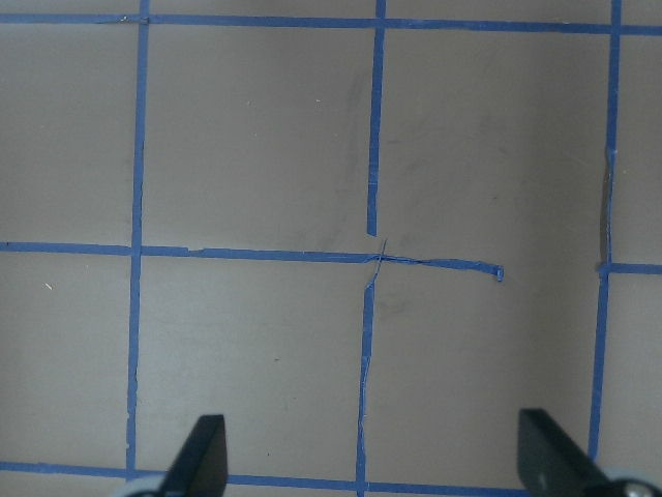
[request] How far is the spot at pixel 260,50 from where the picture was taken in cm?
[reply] That's 48.4 centimetres.
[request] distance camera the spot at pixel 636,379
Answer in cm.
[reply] Roughly 48.7 centimetres from the viewpoint.
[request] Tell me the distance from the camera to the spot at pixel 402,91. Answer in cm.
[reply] Maybe 48.2 centimetres.
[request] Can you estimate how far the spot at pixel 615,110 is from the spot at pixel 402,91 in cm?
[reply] Approximately 21.2 centimetres.
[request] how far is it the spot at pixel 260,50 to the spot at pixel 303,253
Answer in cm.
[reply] Roughly 20.9 centimetres in a straight line.
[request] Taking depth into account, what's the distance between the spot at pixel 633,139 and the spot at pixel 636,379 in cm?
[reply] It's about 24.2 centimetres.
